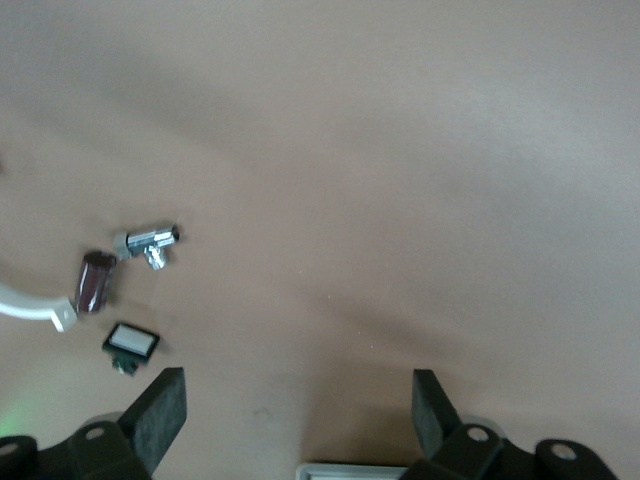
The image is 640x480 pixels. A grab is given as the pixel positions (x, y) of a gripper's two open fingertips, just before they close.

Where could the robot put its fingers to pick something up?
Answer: [[141, 219], [162, 272]]

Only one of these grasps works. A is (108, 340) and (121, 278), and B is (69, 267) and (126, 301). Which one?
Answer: B

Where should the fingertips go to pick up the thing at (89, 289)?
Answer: [[74, 272], [123, 287]]

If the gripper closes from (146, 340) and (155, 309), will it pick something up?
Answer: No

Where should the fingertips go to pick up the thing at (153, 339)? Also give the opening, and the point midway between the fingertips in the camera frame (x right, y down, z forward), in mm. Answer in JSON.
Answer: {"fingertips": [[93, 327], [174, 349]], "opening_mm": 89, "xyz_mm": [-210, 105, 429]}

